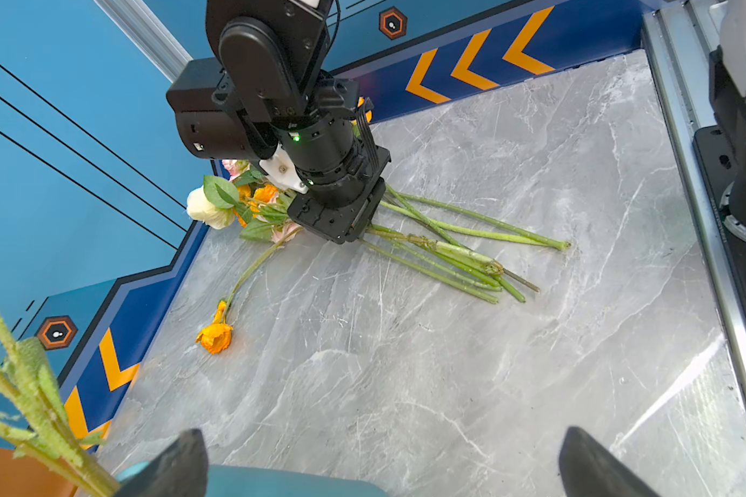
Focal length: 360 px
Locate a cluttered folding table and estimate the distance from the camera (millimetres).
There isn't a cluttered folding table in this view.
Point to any flowers, then give the depth in millimetres.
x=444, y=249, 383 mm
